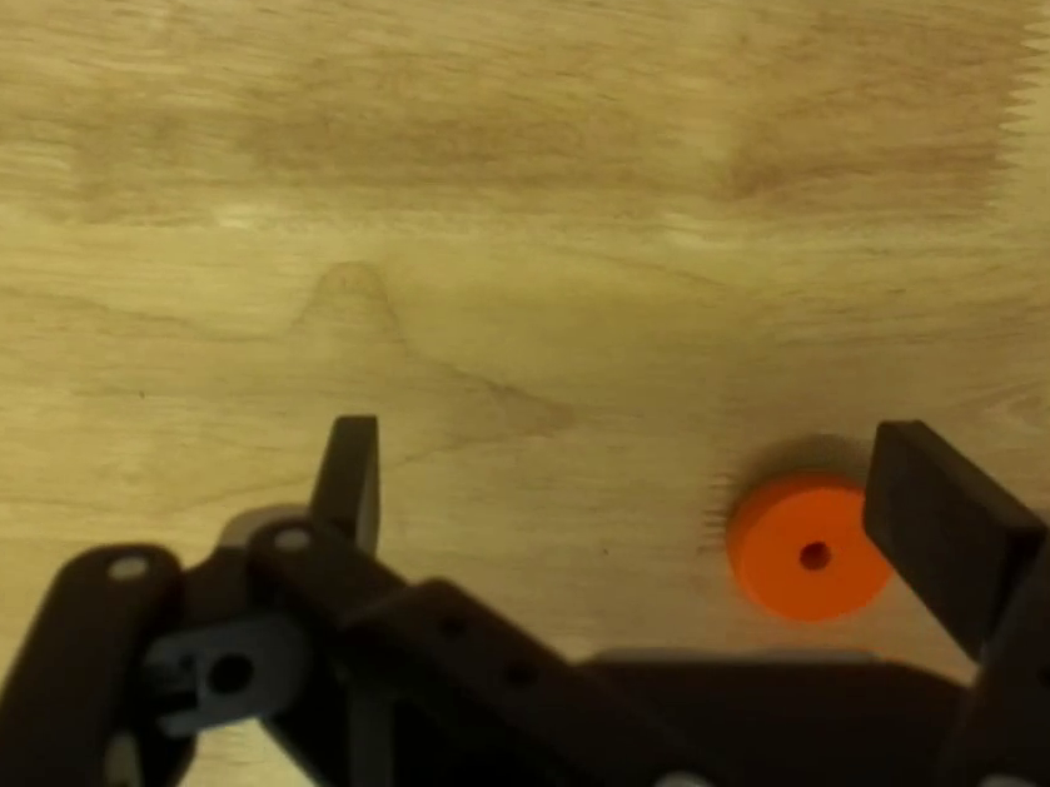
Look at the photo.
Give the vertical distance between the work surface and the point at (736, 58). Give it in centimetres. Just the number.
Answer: 0.0
